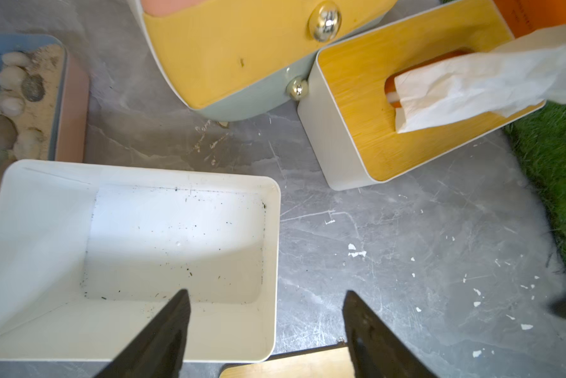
Suppose the planner mirrors the frame horizontally. Which side, right or left, holds the pebble tray @ x=23, y=95?
1) left
2) right
Answer: 2
For a narrow frame that holds only half the photo, right or left, which half should go in so the part of the pebble tray @ x=23, y=95 is excluded?
1) right
2) left
Answer: 1
